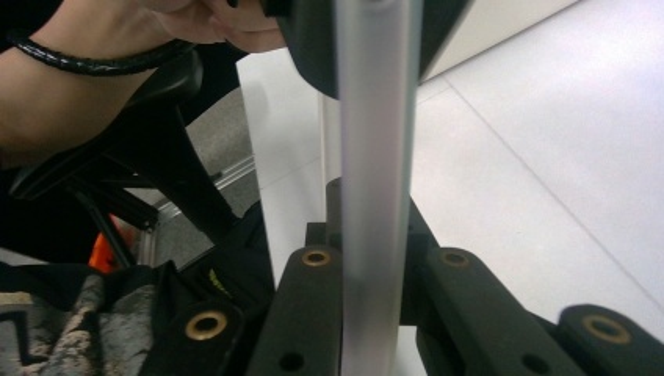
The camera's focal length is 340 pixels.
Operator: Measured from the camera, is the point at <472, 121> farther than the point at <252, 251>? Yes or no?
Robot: No
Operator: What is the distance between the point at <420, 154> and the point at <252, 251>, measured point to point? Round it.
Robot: About 21 cm
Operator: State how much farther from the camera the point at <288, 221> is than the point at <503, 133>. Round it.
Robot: About 4 cm
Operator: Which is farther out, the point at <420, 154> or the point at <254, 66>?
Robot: The point at <254, 66>
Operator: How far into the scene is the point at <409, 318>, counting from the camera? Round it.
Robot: About 9 cm
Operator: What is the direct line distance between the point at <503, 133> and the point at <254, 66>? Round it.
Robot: About 34 cm
